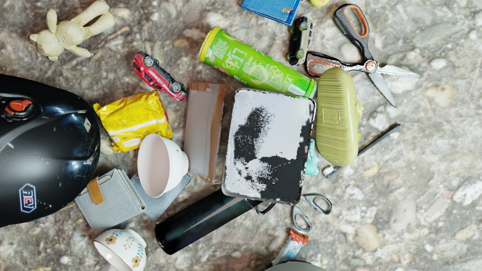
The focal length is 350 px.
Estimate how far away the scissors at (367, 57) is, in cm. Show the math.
Edges: (333, 18), (420, 76)
Real size parallel to the image plane ≈ 20.1 cm
Apparent size = √((420 - 333)² + (76 - 18)²) = 105 px
Distance from the camera = focal length × real size / apparent size = 350 × 20.1 / 105 = 67.0 cm
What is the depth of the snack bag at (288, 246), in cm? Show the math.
Edges: (292, 229), (268, 267)
Real size parallel to the image plane ≈ 9.4 cm
Apparent size = √((292 - 268)² + (267 - 229)²) = 45 px
Distance from the camera = focal length × real size / apparent size = 350 × 9.4 / 45 = 73.1 cm
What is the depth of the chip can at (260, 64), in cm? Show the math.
Edges: (204, 40), (313, 97)
Real size parallel to the image plane ≈ 22.9 cm
Apparent size = √((313 - 204)² + (97 - 40)²) = 123 px
Distance from the camera = focal length × real size / apparent size = 350 × 22.9 / 123 = 65.2 cm
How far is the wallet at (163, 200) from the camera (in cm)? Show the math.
Edges: (130, 179), (191, 179)
Real size parallel to the image plane ≈ 12.3 cm
Apparent size = 191 - 130 = 61 px
Distance from the camera = focal length × real size / apparent size = 350 × 12.3 / 61 = 70.6 cm
